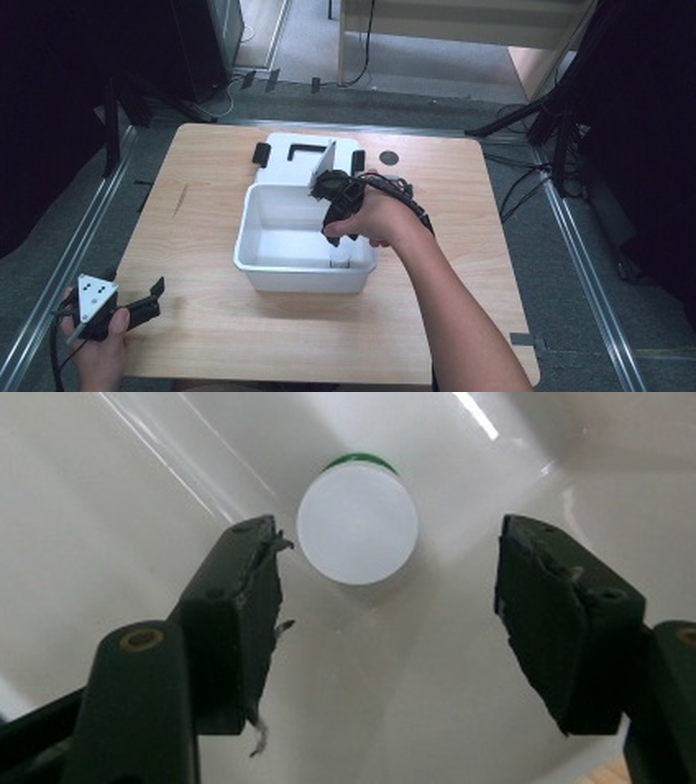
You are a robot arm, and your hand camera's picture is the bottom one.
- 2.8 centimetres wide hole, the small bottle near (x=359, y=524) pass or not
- Nope
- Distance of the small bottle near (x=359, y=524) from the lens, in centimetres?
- 15.5 centimetres
